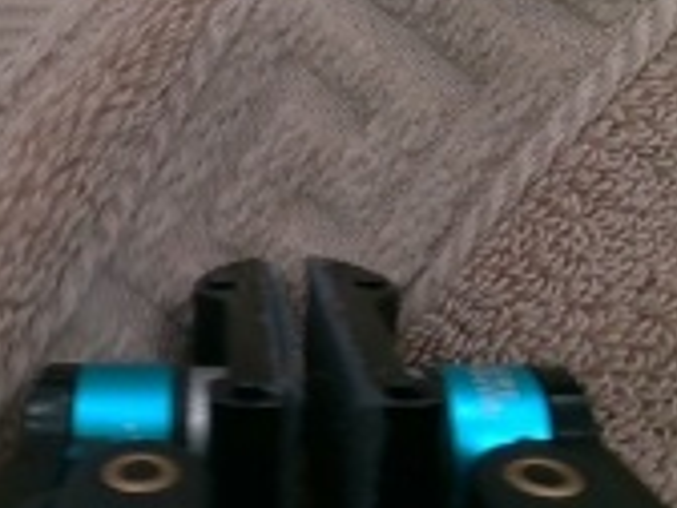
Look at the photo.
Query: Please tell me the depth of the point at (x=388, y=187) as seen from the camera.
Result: 11.4cm
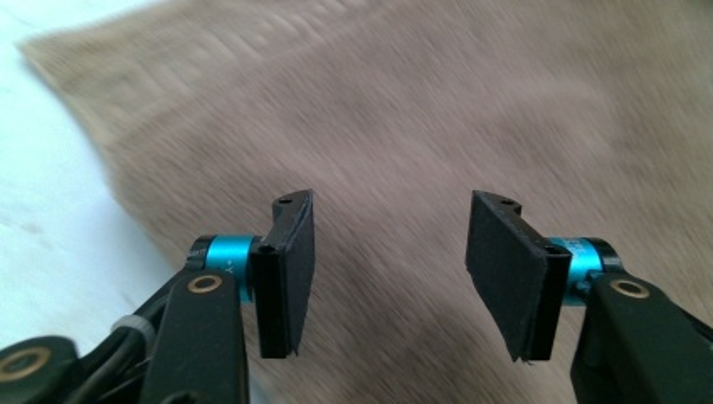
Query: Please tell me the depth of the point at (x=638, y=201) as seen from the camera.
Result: 18.4cm
